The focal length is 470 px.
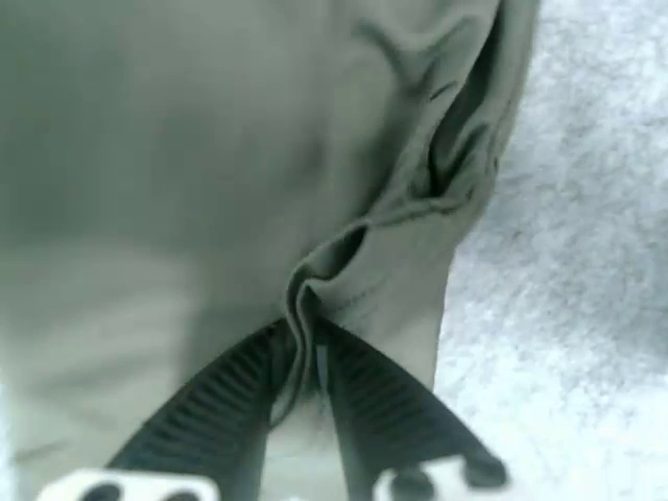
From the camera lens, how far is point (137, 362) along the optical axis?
156 millimetres

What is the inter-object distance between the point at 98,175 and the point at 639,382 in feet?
0.684

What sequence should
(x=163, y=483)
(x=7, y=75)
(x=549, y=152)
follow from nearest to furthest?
(x=163, y=483), (x=7, y=75), (x=549, y=152)

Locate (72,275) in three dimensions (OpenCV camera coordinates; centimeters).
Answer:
(-7.8, 0.7, 14.3)

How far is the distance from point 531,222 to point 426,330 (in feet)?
0.165

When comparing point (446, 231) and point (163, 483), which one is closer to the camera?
point (163, 483)

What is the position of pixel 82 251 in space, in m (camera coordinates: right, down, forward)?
(-0.074, 0.000, 0.141)

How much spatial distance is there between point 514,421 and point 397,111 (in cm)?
13.3

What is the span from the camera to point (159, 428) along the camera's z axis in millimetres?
95

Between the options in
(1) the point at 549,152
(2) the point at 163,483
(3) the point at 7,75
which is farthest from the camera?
(1) the point at 549,152

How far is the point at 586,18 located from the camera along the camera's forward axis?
0.420 feet

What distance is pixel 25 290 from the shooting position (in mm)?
142

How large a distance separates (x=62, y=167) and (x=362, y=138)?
0.085 m

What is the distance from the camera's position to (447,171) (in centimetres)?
14.2

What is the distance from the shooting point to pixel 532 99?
0.446 ft

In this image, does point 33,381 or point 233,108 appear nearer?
point 233,108

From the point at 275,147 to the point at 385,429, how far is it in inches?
3.25

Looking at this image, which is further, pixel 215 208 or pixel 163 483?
pixel 215 208

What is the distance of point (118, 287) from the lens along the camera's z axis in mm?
146

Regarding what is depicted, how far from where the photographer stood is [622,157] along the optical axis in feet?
0.481

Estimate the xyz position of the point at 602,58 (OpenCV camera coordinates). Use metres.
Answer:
(0.076, -0.055, 0.133)

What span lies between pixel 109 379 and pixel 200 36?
111 millimetres

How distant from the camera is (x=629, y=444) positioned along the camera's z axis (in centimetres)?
20.1
